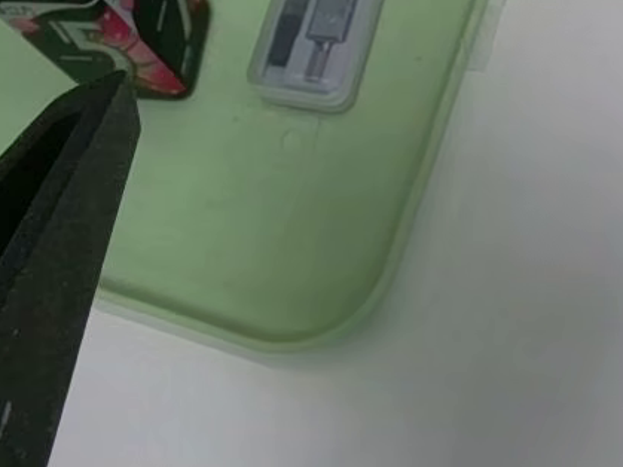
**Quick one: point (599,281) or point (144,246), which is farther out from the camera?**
Point (144,246)

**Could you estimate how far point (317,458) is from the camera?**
29.6 centimeters

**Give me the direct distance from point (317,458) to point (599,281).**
9.9 centimeters

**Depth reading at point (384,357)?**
29.8 centimeters

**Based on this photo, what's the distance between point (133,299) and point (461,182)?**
11.2 centimeters

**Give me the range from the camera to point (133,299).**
32.2 centimeters

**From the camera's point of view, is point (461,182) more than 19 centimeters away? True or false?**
True

